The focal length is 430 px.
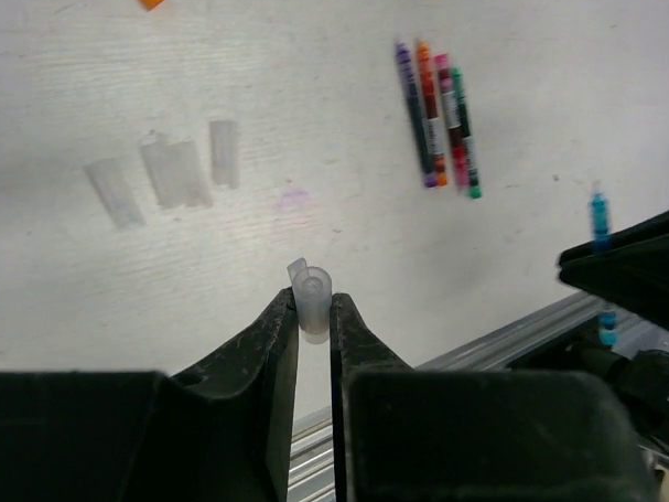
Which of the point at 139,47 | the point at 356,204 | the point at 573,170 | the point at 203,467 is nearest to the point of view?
the point at 203,467

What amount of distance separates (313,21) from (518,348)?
41.2cm

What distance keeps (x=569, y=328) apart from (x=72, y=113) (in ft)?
1.855

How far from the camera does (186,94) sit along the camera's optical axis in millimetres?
261

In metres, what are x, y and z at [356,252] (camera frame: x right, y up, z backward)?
(0.018, -0.001, -0.353)

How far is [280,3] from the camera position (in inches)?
10.86

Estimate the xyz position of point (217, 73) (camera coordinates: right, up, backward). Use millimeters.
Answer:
(-72, 110, -267)

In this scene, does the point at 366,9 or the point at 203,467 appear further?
the point at 366,9

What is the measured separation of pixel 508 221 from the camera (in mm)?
438

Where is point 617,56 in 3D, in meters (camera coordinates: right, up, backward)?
(0.306, 0.210, -0.465)

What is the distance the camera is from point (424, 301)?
1.329 feet

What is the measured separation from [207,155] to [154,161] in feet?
0.106

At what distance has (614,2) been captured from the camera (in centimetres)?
44.1

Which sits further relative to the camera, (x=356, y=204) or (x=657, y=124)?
(x=657, y=124)

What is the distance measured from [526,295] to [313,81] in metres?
0.338

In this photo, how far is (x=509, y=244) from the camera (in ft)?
1.469

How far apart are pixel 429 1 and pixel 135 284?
0.297 meters

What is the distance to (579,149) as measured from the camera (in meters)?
0.470

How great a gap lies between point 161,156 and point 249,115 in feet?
0.205

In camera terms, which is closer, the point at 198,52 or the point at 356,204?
the point at 198,52

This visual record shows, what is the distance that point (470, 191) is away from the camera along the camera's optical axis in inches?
15.72

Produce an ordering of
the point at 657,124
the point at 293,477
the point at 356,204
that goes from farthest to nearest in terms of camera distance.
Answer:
the point at 657,124, the point at 293,477, the point at 356,204

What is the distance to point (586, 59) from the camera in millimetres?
440
